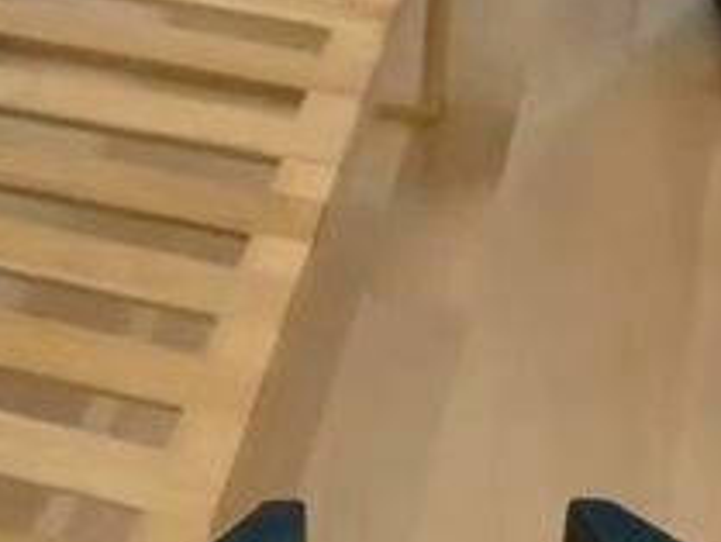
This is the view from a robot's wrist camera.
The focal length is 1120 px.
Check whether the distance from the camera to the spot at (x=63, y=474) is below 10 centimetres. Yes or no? No
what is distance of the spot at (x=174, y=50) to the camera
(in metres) 0.336 metres
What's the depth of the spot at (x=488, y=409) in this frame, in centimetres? 45.5 centimetres
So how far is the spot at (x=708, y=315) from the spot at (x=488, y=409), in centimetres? 10.8 centimetres
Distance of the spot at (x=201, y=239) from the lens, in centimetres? 46.9 centimetres
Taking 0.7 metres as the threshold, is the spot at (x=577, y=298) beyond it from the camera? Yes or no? No
